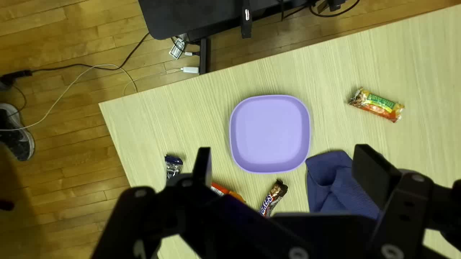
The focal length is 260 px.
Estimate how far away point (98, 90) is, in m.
1.315
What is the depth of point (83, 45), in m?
1.265
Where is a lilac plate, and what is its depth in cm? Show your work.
Pixel: (269, 128)
Edges: (229, 134), (309, 134)
Size in the image = 309 - 229 = 80 px
Real size ≈ 18.5 cm
Depth = focal length · real size / size in the image = 260 · 18.5 / 80 = 60.1 cm
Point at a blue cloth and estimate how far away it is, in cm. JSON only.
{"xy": [336, 195], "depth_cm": 62.2}
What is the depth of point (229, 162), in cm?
64.3
